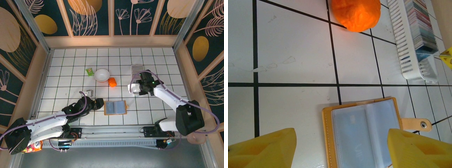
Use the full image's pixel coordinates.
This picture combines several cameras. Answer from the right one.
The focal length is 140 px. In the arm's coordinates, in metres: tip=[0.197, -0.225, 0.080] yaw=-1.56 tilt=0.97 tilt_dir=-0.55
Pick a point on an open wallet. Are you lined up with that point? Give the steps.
Open wallet: pixel (364, 129)
Going straight down, the gripper lands at: (299, 133)
Offset right in the picture ≈ 0.088 m
Offset up in the picture ≈ 0.004 m
Picture right, in the arm's axes = (cos(yaw), sin(yaw)) = (cos(-1.56), sin(-1.56)) = (0.011, -1.000)
Picture up, in the arm's axes = (-sin(yaw), cos(yaw)) = (1.000, 0.011)
Move = offset right * picture right + offset up * picture up = 0.088 * (0.011, -1.000) + 0.004 * (1.000, 0.011) = (0.005, -0.088) m
Target = tip + move = (0.197, -0.225) + (0.005, -0.088) = (0.202, -0.313) m
Distance to move = sqrt(0.005^2 + (-0.088)^2) = 0.088 m
Lined up (within 0.02 m)? 0.088 >= 0.02, so no
